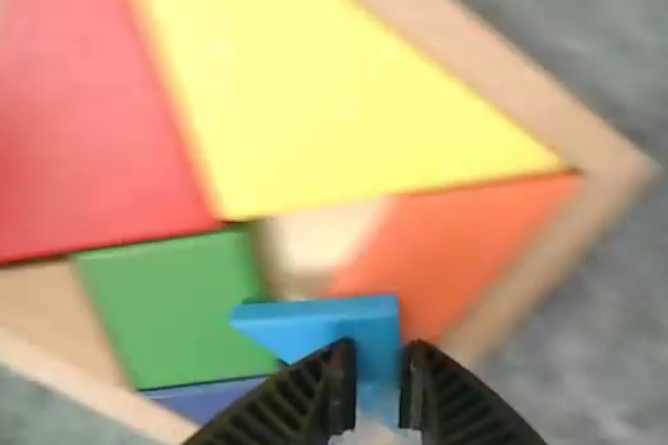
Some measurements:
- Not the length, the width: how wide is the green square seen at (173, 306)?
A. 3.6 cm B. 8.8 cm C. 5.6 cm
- A.
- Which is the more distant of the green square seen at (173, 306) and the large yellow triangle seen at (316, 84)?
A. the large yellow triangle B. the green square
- B.
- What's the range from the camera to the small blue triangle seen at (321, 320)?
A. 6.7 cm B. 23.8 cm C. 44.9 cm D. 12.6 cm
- D.
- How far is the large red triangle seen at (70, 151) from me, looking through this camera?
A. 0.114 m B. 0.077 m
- A.
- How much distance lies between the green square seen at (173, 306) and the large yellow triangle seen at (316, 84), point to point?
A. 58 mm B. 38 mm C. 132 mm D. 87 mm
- A.
